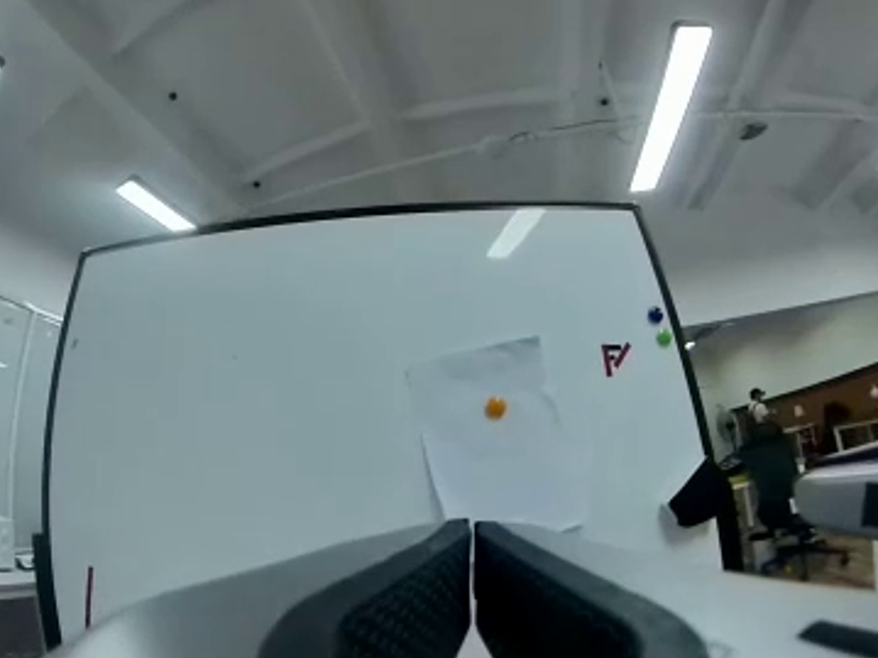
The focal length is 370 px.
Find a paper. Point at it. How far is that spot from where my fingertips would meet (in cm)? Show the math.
Where the fingertips would meet: at (498, 508), depth ≈ 11.0 cm
Paper: at (490, 436), depth ≈ 55.7 cm
Ahead = object depth - fingertip depth = 55.7 - 11.0 = 44.7 cm
Right of the fingertips ≈ 1.9 cm
Down from the fingertips ≈ 9.7 cm
Straight-line distance = √(ahead² + right² + down²) = √(44.7² + 1.9² + 9.7²) = 45.8 cm
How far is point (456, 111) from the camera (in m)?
2.82
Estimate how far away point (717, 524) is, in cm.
54.3
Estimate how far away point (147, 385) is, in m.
0.52
